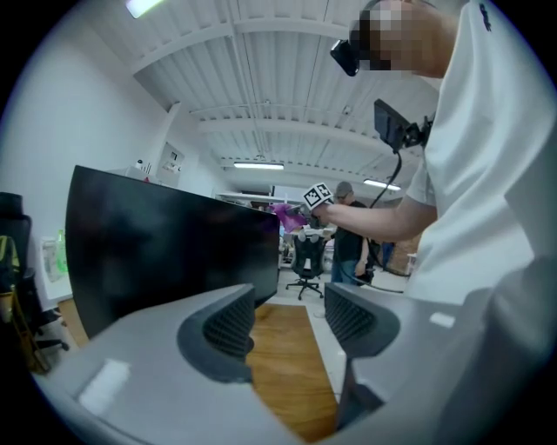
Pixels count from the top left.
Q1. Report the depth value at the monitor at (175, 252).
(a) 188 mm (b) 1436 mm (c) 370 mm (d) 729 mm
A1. (a)

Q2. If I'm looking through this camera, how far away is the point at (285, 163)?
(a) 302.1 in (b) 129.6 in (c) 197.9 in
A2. (b)

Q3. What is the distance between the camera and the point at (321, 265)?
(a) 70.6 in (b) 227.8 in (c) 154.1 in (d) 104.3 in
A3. (a)

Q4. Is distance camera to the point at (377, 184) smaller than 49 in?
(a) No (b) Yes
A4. (a)

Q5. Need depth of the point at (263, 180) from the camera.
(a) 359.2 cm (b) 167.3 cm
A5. (a)

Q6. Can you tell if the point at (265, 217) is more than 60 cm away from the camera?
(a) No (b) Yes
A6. (a)

